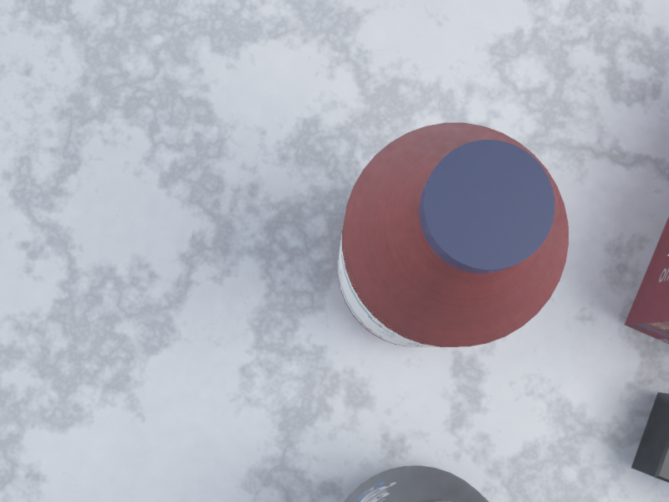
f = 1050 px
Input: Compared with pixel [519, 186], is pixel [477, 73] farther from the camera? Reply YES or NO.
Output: YES.
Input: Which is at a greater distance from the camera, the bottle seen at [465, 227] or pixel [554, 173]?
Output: pixel [554, 173]
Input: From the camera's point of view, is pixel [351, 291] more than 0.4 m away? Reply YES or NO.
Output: NO.
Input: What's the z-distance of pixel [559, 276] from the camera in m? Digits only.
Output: 0.300
